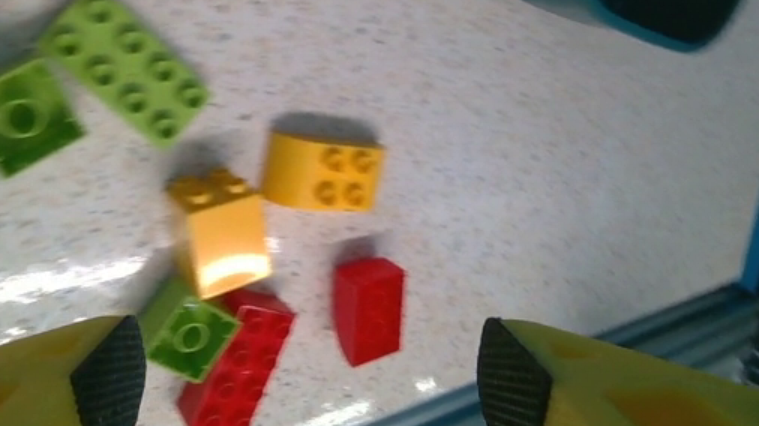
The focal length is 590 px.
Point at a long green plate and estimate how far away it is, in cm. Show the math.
Position in the image: (125, 63)
Opposite edges: (62, 10), (190, 120)
Span in the image = sqrt((190 - 62)^2 + (120 - 10)^2) = 169 px
Actual span ≈ 6.3 cm
Depth = focal length * actual span / span in the image = 590 * 6.3 / 169 = 22.0 cm
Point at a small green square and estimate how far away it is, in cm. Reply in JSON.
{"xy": [20, 116], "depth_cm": 19.5}
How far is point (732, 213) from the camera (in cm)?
53.3
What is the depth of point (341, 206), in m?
0.272
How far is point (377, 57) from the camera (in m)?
0.288
